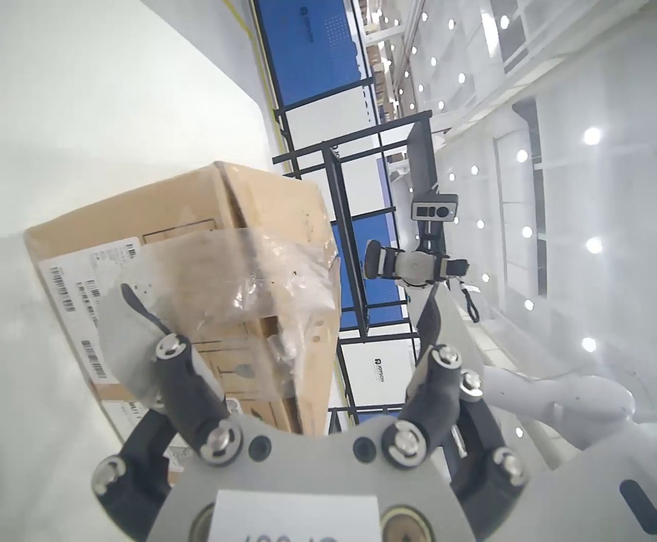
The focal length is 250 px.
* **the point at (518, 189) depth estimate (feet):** 13.2
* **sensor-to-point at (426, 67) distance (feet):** 14.0
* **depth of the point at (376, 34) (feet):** 13.0
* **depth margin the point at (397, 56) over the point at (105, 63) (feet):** 13.4
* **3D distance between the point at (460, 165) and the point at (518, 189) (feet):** 4.4
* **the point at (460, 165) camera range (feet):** 16.4
